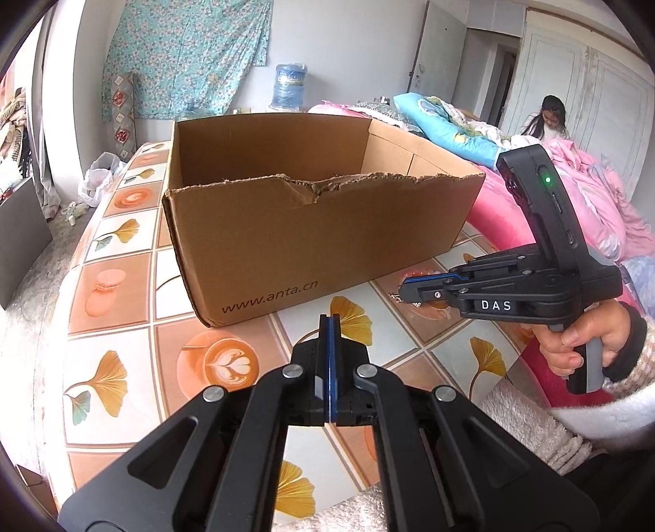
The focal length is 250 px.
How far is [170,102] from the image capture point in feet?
4.53

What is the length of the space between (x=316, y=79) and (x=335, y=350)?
2.38 meters

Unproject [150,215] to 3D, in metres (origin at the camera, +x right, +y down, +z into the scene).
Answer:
(-0.234, -0.059, 0.263)

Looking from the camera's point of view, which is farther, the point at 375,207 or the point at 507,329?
the point at 507,329

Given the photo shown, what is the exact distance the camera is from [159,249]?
224mm

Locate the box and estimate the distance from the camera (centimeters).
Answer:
[286, 245], 15.5 centimeters

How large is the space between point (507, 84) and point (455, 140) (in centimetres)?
339.3

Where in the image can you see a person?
(547, 119)

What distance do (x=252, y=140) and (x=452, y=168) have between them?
0.26 m

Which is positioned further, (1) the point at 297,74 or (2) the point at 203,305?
(1) the point at 297,74

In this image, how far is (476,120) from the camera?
5.413 feet

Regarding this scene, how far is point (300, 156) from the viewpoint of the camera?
0.35m

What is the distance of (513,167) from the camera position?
108 mm

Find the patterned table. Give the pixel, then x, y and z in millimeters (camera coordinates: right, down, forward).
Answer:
[122, 286], at (-194, 24, 176)

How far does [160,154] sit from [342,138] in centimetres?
40.5

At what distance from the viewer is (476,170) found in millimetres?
240

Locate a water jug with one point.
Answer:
[289,85]

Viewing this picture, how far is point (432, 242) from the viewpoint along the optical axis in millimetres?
260

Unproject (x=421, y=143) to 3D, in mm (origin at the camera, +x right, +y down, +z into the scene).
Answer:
(124, -159, 299)

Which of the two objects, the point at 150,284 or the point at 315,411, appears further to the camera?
the point at 150,284

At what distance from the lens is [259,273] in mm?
159

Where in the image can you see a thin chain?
[396, 296]
